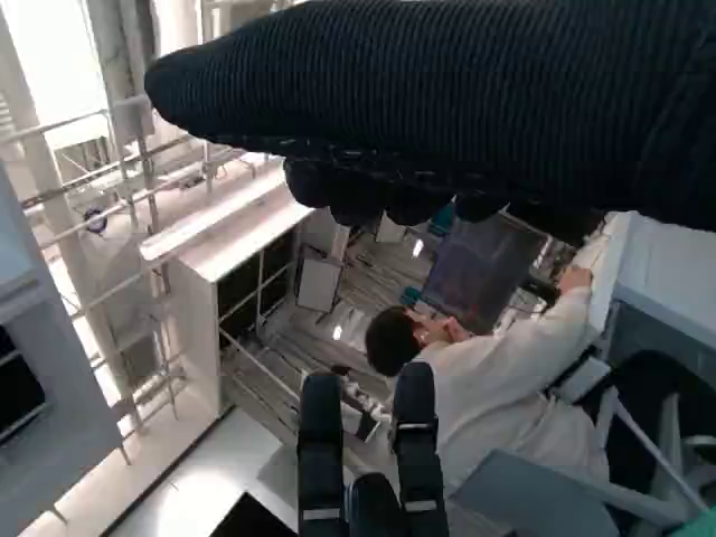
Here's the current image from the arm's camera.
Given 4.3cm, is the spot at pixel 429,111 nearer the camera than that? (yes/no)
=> no
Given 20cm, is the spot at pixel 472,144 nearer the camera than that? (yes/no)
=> yes
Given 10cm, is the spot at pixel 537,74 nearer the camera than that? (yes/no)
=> yes
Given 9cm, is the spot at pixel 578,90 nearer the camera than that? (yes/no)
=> yes
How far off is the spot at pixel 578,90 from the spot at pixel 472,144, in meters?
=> 0.014m
